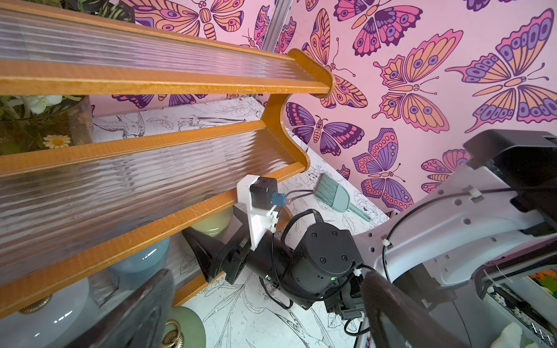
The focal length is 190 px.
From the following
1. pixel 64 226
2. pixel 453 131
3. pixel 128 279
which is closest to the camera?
pixel 64 226

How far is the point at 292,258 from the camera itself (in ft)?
0.850

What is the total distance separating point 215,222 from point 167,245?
68mm

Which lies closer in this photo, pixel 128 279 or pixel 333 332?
pixel 128 279

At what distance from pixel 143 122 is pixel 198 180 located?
379 millimetres

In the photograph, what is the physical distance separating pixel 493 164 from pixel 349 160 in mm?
546

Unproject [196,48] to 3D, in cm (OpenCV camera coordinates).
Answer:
(-7.8, -12.3, 20.9)

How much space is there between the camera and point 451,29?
0.474m

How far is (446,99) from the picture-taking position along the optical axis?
20.46 inches

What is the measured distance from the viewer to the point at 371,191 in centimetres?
72.2

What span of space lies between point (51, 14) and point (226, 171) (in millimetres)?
216

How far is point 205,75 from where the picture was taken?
173 millimetres

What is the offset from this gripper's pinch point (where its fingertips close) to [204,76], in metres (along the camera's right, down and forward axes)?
(-0.057, -0.127, 0.074)

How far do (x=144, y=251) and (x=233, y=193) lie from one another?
0.413 ft

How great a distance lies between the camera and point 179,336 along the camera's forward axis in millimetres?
209

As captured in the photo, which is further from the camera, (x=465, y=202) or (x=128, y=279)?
(x=128, y=279)

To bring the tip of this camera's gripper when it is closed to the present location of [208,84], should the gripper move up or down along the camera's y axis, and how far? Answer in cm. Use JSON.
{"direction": "up", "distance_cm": 11.8}

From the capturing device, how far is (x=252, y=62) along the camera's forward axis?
0.252m

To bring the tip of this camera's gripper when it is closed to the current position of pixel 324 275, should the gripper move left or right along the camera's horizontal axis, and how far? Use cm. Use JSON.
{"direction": "right", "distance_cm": 6.0}

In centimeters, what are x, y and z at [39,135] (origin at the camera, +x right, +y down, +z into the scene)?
(-31.0, -4.5, 26.2)

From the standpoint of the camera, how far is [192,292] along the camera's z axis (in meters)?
0.298

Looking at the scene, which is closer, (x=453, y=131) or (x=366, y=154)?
(x=453, y=131)

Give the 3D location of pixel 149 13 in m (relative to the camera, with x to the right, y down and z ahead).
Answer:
(-0.280, -0.345, 0.454)

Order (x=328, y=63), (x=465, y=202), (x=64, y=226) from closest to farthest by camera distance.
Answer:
1. (x=64, y=226)
2. (x=465, y=202)
3. (x=328, y=63)

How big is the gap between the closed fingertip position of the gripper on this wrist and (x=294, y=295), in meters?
0.201

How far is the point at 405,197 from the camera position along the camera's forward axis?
0.657 meters

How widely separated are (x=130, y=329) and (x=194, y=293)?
278 millimetres
